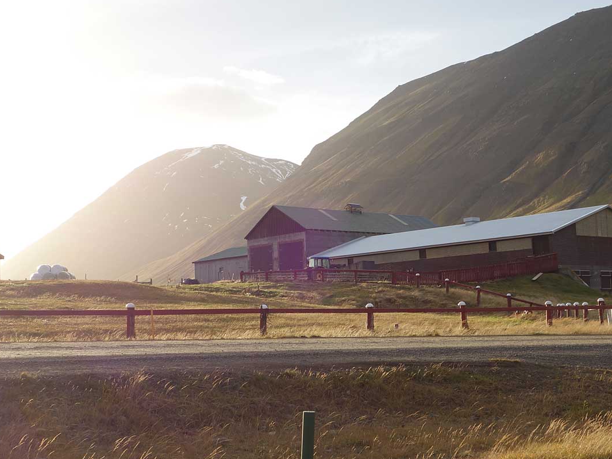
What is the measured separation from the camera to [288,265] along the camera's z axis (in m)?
73.3

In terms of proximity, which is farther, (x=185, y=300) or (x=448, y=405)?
(x=185, y=300)

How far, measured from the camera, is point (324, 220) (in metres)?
74.0

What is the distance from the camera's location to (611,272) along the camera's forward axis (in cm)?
5472

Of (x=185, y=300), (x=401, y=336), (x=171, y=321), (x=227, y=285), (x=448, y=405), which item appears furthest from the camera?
(x=227, y=285)

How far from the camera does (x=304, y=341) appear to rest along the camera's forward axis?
19.0 m

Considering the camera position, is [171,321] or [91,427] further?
[171,321]

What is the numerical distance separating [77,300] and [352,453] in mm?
34458

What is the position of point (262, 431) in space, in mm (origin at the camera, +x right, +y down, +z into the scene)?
(-683, 3167, 10425)

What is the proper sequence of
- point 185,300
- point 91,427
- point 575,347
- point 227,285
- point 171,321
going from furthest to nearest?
1. point 227,285
2. point 185,300
3. point 171,321
4. point 575,347
5. point 91,427

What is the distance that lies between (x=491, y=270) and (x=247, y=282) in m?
21.7

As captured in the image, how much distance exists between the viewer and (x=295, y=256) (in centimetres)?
7267

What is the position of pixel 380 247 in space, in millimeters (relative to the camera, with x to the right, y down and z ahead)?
(7139, 1785, 64397)

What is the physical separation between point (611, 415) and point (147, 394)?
7.99 m

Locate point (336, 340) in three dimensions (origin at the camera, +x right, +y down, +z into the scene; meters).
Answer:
(0.89, 3.24, 19.39)

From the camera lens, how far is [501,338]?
21239 mm

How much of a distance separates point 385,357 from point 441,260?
4490cm

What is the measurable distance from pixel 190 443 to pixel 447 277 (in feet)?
151

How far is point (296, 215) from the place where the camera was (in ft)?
239

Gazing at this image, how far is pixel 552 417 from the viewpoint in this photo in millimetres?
11800

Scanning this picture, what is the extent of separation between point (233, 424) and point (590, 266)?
48852 mm

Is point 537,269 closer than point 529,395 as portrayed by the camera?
No

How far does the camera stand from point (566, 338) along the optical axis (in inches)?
853
